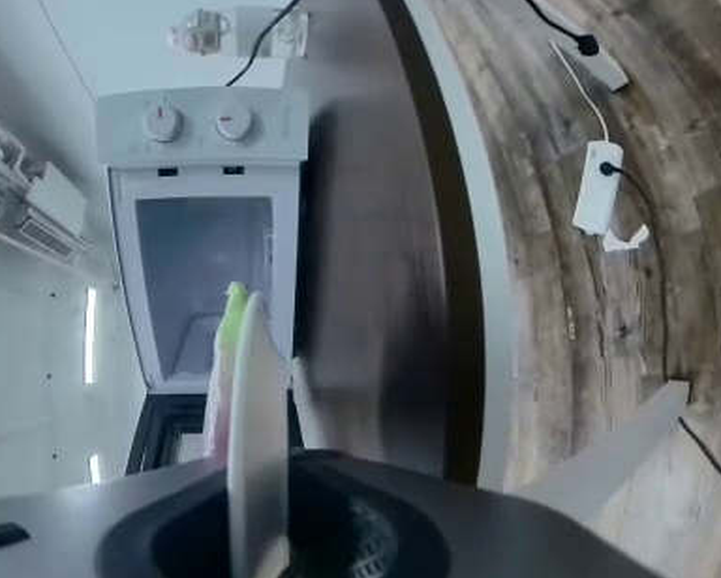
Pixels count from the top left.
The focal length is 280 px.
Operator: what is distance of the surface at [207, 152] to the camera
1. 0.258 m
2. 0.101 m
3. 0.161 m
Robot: 1.
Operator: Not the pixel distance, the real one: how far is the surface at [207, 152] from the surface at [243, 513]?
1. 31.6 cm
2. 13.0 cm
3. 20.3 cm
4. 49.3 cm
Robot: 1.
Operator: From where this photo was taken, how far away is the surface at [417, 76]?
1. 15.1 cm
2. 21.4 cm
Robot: 1.
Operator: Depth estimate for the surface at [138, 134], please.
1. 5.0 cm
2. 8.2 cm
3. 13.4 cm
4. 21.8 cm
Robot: 4.
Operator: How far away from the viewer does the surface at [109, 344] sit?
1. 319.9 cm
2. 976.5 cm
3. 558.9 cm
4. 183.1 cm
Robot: 1.
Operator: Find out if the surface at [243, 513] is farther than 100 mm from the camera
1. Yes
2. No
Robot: 2.
